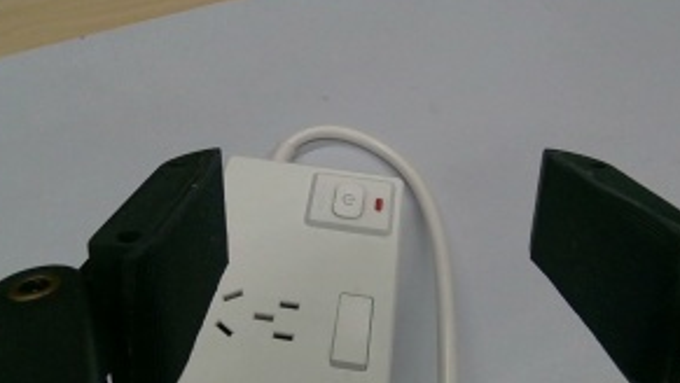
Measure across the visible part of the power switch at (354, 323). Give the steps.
Real size ≈ 2.8 cm
Edges: (348, 367), (358, 295)
Size in pixels = sqrt((358 - 348)^2 + (367 - 295)^2) = 73 px
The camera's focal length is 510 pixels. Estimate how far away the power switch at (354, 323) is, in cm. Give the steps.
Distance = focal length * real size / size in pixels = 510 * 2.8 / 73 = 19.6 cm
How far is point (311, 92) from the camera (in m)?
0.303
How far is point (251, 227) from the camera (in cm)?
22.5
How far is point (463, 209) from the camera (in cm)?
26.1
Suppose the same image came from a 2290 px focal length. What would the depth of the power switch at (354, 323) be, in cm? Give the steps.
Distance = focal length * real size / size in pixels = 2290 * 2.8 / 73 = 87.8 cm
